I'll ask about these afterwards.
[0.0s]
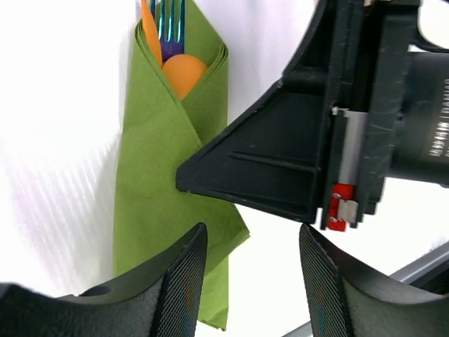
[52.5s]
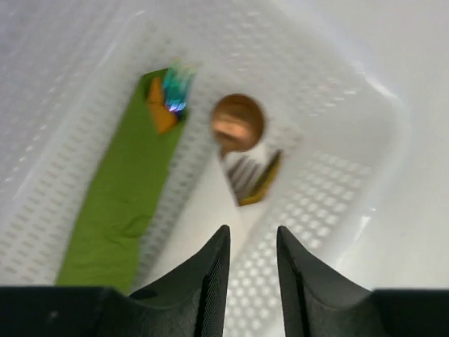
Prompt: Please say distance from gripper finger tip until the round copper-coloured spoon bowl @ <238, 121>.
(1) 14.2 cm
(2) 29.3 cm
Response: 1

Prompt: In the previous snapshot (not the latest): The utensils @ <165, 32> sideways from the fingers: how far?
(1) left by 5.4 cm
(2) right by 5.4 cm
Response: 1

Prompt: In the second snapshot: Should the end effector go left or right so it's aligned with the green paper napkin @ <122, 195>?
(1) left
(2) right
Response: 1

